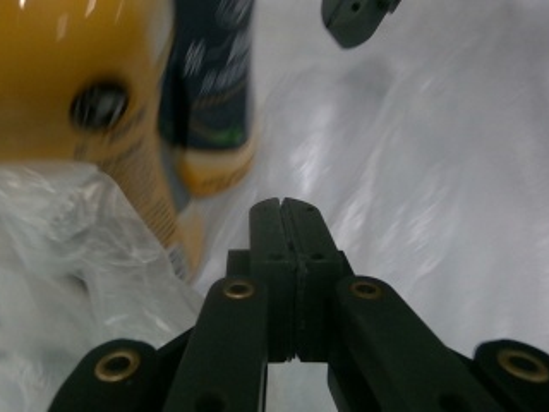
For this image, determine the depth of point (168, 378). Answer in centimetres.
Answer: 5.9 centimetres from the camera.
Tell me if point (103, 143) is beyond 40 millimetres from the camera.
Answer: yes
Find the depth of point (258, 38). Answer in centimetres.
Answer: Maybe 24.6 centimetres.
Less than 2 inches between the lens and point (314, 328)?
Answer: no
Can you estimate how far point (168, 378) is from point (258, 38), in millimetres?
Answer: roughly 232 millimetres
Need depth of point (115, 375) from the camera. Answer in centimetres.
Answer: Depth: 5.3 centimetres.
